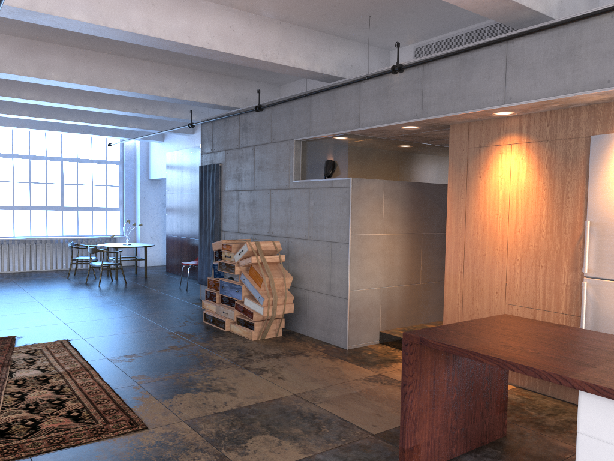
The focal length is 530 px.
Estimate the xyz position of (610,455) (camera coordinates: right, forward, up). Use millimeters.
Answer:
(1352, 2552, -1023)

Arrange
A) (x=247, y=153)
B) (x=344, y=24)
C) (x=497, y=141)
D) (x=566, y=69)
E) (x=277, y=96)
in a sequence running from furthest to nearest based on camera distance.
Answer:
1. (x=277, y=96)
2. (x=247, y=153)
3. (x=344, y=24)
4. (x=497, y=141)
5. (x=566, y=69)

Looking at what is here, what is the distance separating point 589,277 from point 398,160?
322 cm

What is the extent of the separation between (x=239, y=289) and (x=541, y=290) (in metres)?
3.96

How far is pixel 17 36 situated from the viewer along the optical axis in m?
7.10

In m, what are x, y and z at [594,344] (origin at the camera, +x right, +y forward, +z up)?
(1.62, 3.25, -0.62)

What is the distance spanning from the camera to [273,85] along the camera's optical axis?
376 inches

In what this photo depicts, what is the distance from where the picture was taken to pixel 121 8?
17.0 feet

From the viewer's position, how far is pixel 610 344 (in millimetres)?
3257

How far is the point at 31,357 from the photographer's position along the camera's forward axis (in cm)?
597

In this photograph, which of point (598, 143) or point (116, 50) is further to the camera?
point (116, 50)

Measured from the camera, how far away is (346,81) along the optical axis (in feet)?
21.5

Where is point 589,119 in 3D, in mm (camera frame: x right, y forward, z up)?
(2297, 4701, 1088)

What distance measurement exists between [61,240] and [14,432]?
11451 mm

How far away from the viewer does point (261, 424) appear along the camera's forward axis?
170 inches

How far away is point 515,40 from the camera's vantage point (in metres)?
4.71

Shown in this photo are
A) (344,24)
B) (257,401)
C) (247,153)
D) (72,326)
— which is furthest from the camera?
(247,153)

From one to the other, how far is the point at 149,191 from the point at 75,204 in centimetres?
197

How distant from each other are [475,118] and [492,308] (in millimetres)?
1979

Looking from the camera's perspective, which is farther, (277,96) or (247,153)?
(277,96)

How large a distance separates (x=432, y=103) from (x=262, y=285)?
3140mm

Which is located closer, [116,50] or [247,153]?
[116,50]

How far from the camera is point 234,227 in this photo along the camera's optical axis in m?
8.96
